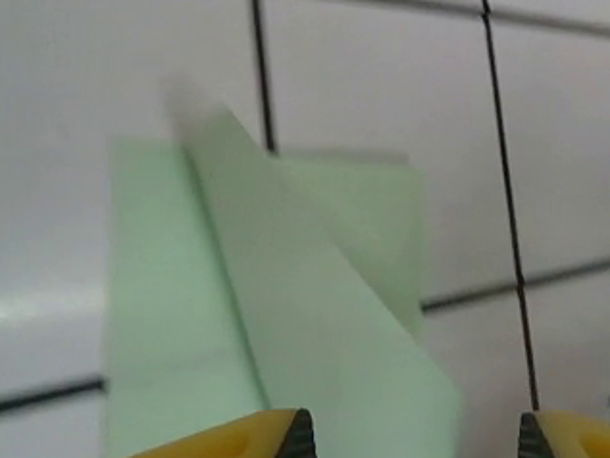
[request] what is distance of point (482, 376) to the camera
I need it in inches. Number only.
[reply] 10.0
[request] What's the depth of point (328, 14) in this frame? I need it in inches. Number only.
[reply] 8.9
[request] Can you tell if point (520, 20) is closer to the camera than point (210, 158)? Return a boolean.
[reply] False
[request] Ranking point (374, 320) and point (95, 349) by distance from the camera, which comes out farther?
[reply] point (374, 320)
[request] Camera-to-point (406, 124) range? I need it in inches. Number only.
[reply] 9.5
